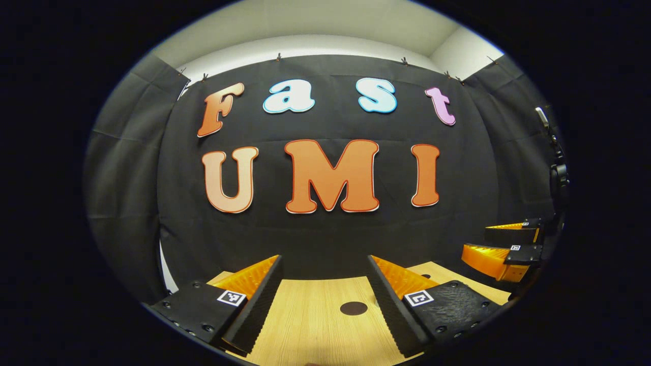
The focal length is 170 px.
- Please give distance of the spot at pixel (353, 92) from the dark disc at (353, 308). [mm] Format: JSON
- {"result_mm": 1059}
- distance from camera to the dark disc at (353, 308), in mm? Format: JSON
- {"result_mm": 438}
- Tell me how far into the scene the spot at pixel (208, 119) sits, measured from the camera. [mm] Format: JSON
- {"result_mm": 664}
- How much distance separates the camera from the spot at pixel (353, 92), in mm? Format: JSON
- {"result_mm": 662}
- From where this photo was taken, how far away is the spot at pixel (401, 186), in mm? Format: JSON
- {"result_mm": 652}
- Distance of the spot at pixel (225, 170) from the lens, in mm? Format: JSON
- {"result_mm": 662}
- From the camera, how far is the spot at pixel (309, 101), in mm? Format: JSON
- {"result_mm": 663}
